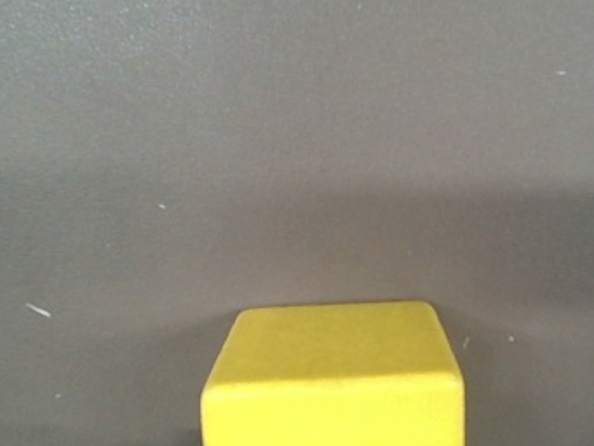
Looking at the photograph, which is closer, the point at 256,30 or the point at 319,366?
the point at 319,366

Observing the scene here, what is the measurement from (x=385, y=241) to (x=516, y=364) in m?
0.05

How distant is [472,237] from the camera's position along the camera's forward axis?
16.4 cm

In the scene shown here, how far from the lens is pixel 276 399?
0.13m

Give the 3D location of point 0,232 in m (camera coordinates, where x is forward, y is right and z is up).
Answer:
(0.175, -0.073, -0.003)

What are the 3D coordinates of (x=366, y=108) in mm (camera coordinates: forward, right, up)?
(161, 17, 27)

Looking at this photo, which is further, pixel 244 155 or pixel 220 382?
pixel 244 155

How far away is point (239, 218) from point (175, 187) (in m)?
0.02

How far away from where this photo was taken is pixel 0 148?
0.17m

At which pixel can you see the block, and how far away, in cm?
(333,429), 12.6 cm

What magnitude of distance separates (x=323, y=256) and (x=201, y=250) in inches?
1.20

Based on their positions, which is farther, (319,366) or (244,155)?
(244,155)

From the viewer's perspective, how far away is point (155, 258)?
0.17m

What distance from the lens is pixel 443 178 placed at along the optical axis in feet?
0.53

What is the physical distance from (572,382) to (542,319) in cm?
2.0

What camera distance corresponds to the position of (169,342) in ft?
0.58

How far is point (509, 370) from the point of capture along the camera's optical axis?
0.17m

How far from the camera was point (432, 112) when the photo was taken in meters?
0.16
